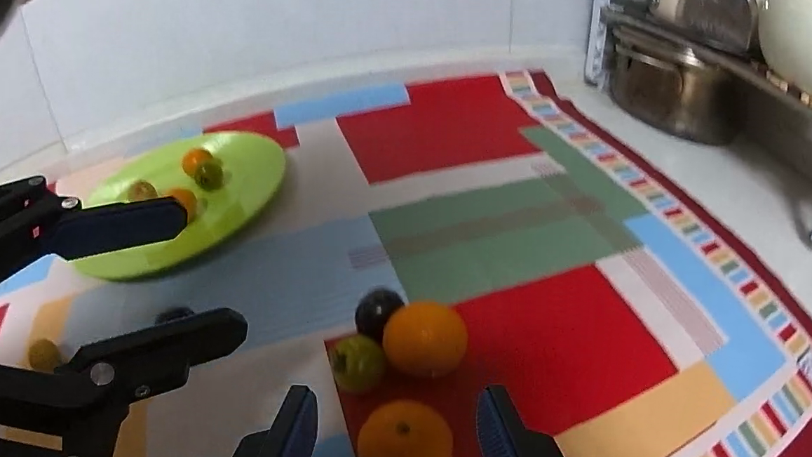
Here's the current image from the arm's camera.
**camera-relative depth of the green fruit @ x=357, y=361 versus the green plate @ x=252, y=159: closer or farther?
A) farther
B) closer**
B)

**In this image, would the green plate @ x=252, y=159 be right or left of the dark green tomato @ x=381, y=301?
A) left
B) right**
A)

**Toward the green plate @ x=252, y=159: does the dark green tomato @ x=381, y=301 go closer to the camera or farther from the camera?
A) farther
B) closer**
A)

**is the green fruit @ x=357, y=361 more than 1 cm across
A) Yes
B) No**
A)

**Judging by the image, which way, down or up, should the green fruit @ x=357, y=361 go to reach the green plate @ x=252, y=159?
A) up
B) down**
A)

